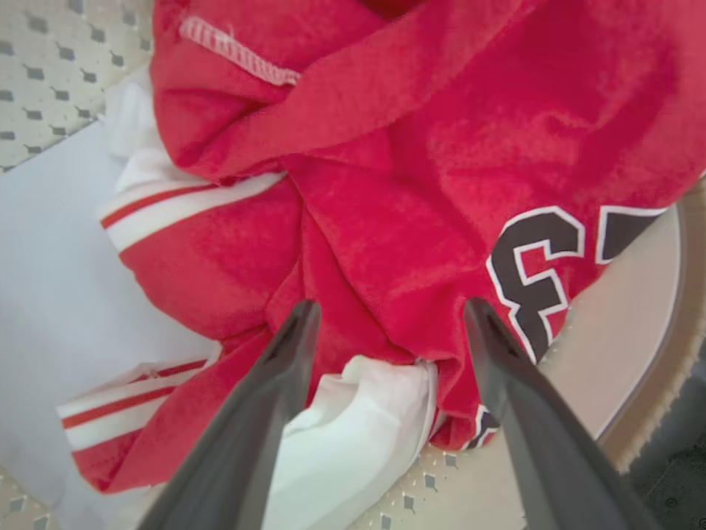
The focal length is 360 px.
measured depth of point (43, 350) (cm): 15.8
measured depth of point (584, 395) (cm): 12.3
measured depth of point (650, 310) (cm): 11.8
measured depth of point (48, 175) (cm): 15.9
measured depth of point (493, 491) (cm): 12.5
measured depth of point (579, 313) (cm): 14.3
